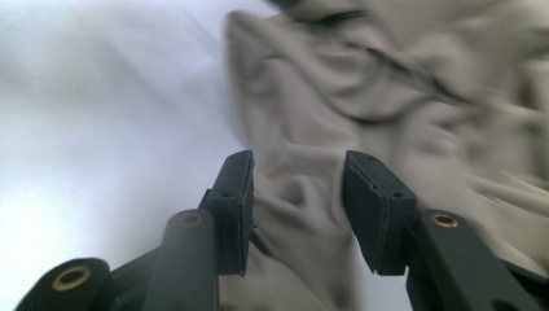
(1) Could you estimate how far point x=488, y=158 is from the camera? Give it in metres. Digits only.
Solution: 0.147
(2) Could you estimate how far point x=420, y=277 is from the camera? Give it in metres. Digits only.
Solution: 0.066
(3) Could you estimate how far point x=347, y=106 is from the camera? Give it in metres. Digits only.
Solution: 0.163
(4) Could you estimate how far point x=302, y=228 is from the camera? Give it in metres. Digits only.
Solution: 0.108
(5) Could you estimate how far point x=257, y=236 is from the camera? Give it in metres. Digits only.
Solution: 0.120
